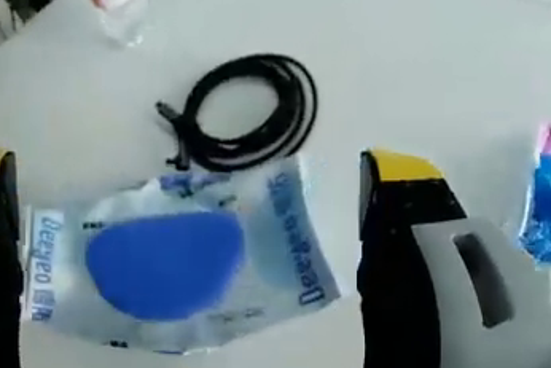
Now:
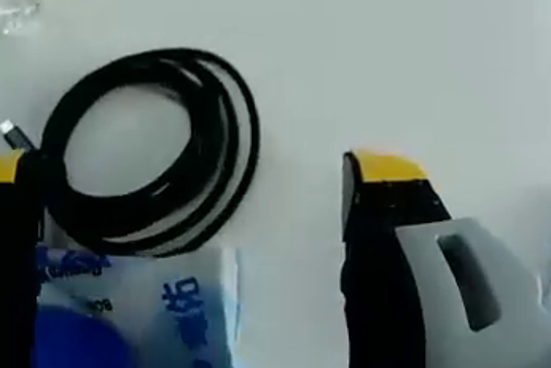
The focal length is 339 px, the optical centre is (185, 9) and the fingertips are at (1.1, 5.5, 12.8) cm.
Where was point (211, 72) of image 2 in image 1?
[288, 68]
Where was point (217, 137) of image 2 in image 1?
[295, 101]
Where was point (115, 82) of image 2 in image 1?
[229, 74]
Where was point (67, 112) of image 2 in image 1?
[199, 93]
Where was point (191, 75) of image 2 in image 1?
[279, 70]
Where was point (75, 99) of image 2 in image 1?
[204, 85]
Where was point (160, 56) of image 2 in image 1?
[257, 58]
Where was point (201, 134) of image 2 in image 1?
[285, 99]
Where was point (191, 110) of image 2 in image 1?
[279, 88]
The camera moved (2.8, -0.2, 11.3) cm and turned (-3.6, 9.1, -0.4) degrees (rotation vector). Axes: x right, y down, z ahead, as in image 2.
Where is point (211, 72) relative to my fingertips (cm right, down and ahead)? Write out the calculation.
In image 1: (288, 68)
Lens distortion: too large to triangulate
Depth by eye ≈ 16.5 cm
Right of the camera = (x - centre x) * depth / focal length = (211 - 185) * 16.5 / 339 = 1.3 cm
Down from the camera = (y - centre y) * depth / focal length = (72 - 9) * 16.5 / 339 = 3.1 cm
From the fingertips = (right, down, depth) - fingertips = (1.3, 3.1, 16.5) - (1.1, 5.5, 12.8) = (0.2, -2.4, 3.7) cm
Would closing now pinch that exact spot? no
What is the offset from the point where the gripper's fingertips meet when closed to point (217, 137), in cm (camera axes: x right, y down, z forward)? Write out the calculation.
In image 1: (295, 101)
Lens distortion: small
Without the rotation = (295, 101) rotated by (3.6, -9.1, 0.4) degrees = (236, 76)
Parallax in y = 76 - 137 = -61 px
Pixels from centre = 76 - 9 = 67 px
Depth = (focal length * move down - pixels from centre * move ahead) / parallax = (339 * (-0.2) - 67 * 11.3) / (-61) = (-67.8 - 757.1) / (-61) = -824.9 / (-61) = 13.5 cm
Right of the camera ≈ 1.4 cm
Down from the camera ≈ 5.4 cm
From the fingertips = (right, down, depth) - fingertips = (1.4, 5.4, 13.5) - (1.1, 5.5, 12.8) = (0.3, -0.1, 0.7) cm
Would closing now pinch that exact spot? maybe
